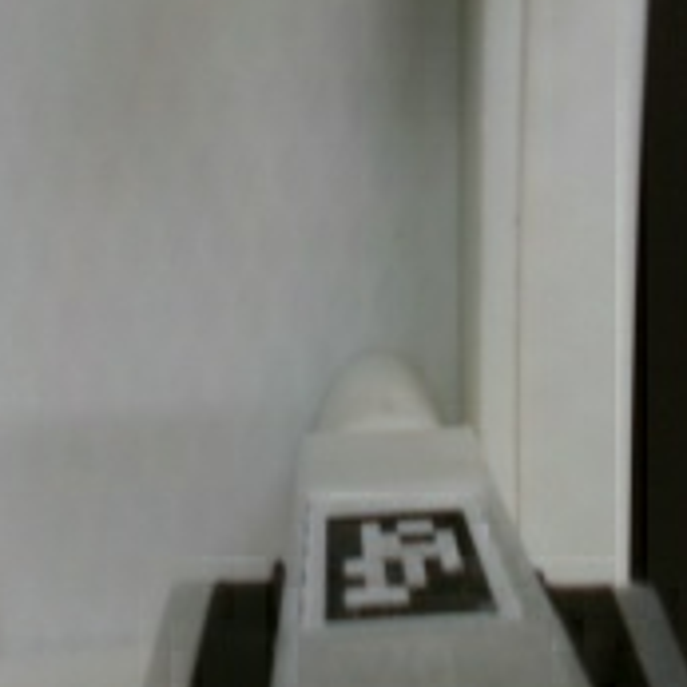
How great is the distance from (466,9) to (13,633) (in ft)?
0.407

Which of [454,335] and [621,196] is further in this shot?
[454,335]

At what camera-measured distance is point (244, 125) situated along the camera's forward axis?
0.455ft

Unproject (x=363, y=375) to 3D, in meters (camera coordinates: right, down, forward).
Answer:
(0.004, 0.004, 0.139)

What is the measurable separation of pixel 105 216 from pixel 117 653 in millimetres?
54

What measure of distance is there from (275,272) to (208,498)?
0.032m

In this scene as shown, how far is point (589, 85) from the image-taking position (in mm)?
109

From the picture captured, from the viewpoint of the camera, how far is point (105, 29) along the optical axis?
13.7cm

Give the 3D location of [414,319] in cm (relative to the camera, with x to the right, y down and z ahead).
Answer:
(1.6, -0.3, 14.2)

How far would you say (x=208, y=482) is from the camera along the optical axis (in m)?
0.144

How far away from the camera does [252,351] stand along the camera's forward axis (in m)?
0.145

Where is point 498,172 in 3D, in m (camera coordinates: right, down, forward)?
(0.028, -0.017, 0.112)

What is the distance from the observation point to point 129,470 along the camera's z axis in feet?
0.489

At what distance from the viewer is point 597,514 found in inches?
4.70

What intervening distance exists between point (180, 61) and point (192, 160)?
0.48 inches

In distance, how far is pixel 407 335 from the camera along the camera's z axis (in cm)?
14.3

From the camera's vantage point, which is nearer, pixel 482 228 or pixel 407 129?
pixel 482 228

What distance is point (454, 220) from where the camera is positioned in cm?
13.9

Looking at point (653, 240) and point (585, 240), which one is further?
point (653, 240)

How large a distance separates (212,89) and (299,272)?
30 mm

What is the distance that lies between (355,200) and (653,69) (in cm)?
6.7
